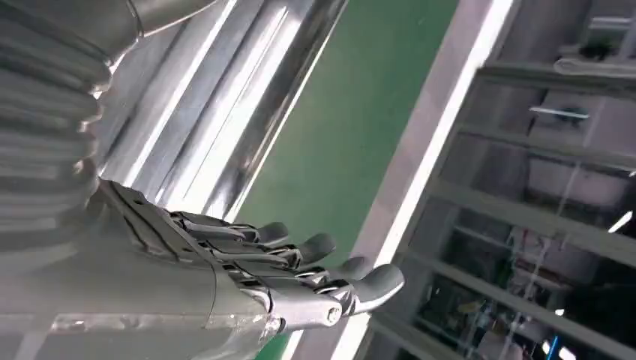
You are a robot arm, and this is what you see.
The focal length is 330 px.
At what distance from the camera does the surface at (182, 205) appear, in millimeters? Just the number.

255

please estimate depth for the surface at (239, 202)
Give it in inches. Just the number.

11.4

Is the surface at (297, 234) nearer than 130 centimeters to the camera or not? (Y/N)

Y

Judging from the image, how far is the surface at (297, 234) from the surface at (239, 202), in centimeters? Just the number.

24.7

